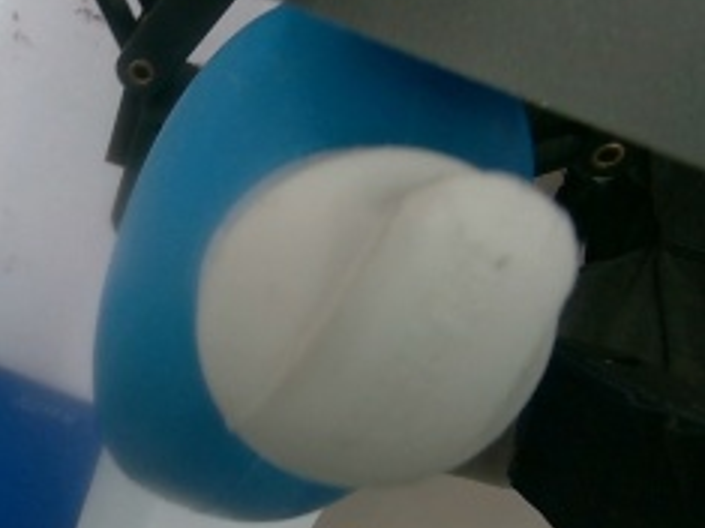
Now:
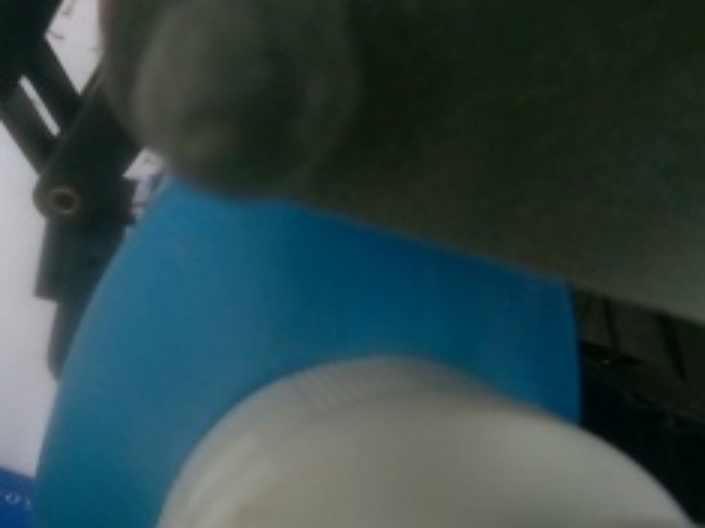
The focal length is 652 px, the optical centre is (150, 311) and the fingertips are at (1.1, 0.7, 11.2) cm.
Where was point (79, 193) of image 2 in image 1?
[153, 67]
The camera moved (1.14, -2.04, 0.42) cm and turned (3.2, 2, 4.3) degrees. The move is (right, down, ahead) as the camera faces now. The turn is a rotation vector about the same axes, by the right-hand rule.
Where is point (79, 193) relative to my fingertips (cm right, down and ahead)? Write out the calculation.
Match in image 1: (153, 67)
Lens distortion: small
Corrected for the turn = (153, 67) rotated by (-3.2, -2, -4.3) degrees = (114, 109)
Parallax in y = 109 − 193 = -84 px
Pixels from centre = 109 − 311 = -202 px
Depth = (focal length × move down − pixels from centre × move ahead) / parallax = (652 × (-2.04) − (-202) × 0.42) / (-84) = (-1330.08 − (-84.84)) / (-84) = -1245.24 / (-84) = 14.8 cm
Right of the camera = (x − centre x) × depth / focal length = (79 − 150) × 14.8 / 652 = -1.6 cm
Down from the camera = (y − centre y) × depth / focal length = (193 − 311) × 14.8 / 652 = -2.7 cm
Offset = (right, down, depth) − fingertips = (-1.6, -2.7, 14.8) − (1.1, 0.7, 11.2) = (-2.7, -3.4, 3.6) cm
If I closed now, would that point be between the fingertips? no
